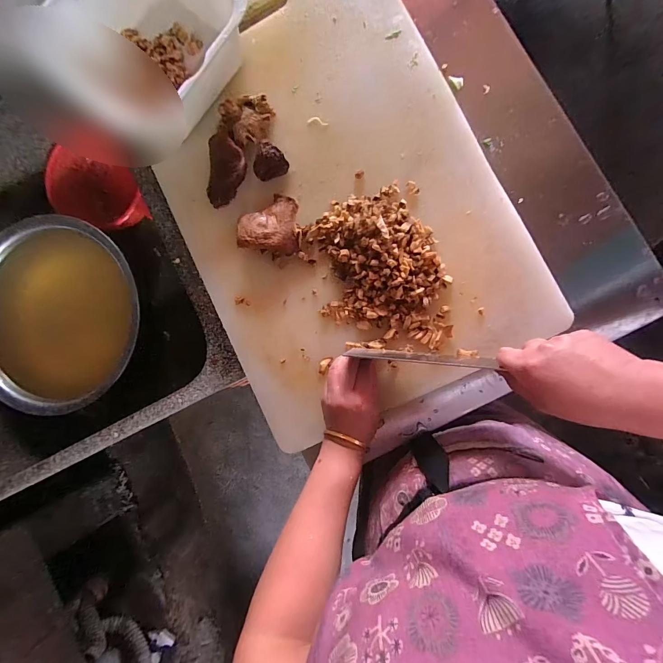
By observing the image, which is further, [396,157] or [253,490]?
[253,490]

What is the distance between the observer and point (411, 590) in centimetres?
21.0

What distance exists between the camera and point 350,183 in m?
0.44

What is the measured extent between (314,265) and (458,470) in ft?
0.95

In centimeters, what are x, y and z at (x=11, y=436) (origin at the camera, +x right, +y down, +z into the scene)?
(-57.0, 18.8, 60.1)

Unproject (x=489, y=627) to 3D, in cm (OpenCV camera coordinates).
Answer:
(8.3, 15.5, 17.7)

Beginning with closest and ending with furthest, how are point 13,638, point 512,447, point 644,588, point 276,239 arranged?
point 644,588 → point 512,447 → point 276,239 → point 13,638

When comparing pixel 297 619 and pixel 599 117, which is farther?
pixel 599 117

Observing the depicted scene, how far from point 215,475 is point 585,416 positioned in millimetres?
1329

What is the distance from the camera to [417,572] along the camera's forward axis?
8.89 inches

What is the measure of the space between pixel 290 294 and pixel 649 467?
144.2 cm

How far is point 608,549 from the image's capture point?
17.6 cm

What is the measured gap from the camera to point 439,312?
41.9 cm

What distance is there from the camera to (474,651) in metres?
0.17

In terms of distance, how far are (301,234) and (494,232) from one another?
0.24 meters

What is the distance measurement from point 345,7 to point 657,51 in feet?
4.59

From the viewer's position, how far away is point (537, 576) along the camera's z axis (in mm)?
186

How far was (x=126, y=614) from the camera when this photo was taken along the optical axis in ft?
3.19

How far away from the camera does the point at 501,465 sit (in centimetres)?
32.7

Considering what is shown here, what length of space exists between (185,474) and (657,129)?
2.13m

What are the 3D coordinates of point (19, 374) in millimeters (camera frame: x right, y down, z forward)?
(-592, 82, 640)

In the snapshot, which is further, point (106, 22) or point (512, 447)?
point (106, 22)

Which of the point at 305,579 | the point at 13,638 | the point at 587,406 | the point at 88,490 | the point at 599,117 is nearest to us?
the point at 587,406
